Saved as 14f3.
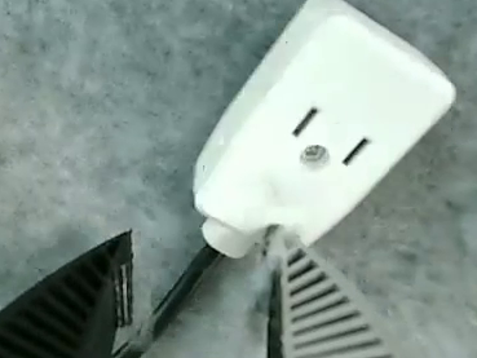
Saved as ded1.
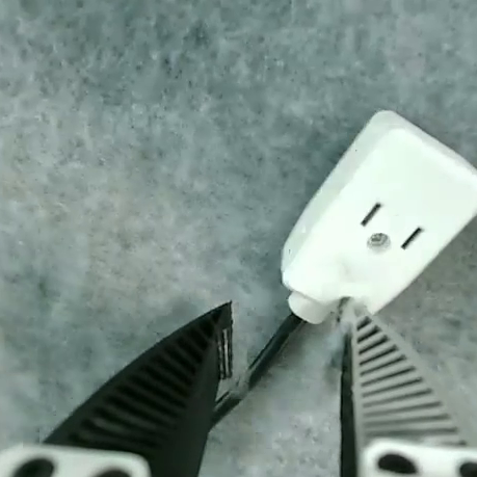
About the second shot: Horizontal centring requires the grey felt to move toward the right.
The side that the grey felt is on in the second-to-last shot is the left.
